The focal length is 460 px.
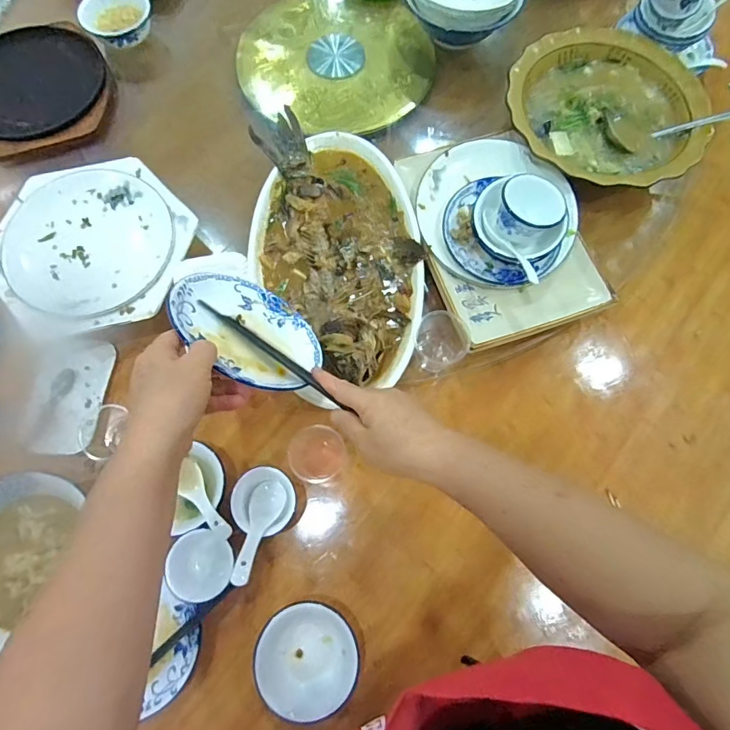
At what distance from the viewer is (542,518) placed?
34.0cm

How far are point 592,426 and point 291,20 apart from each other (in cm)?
79.0

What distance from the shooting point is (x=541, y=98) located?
2.217ft

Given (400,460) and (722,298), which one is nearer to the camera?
(400,460)

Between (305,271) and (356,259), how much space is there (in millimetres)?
69

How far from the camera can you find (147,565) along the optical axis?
0.976ft

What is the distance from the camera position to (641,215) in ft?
2.227

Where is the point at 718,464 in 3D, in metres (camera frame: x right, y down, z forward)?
(0.442, 0.124, 0.579)

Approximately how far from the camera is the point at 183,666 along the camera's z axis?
52.3cm

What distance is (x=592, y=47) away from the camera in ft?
2.166

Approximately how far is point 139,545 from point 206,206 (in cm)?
54.4

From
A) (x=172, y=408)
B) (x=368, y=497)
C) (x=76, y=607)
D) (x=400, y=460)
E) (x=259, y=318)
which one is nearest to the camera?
(x=76, y=607)

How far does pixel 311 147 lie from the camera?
639 mm

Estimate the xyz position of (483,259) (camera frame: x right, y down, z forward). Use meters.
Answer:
(0.155, -0.139, 0.600)

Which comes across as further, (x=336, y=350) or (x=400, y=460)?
(x=336, y=350)

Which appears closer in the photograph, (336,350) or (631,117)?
(336,350)

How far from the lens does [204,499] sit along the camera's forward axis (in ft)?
1.794

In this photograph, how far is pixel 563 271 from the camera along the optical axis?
60.5 cm

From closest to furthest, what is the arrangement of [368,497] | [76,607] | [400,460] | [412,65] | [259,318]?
[76,607], [400,460], [259,318], [368,497], [412,65]

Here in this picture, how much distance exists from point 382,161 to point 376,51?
0.840 feet

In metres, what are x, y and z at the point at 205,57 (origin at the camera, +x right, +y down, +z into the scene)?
(-0.274, -0.526, 0.774)

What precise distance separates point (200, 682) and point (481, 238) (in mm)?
614

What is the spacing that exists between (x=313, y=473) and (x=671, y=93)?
0.741 meters
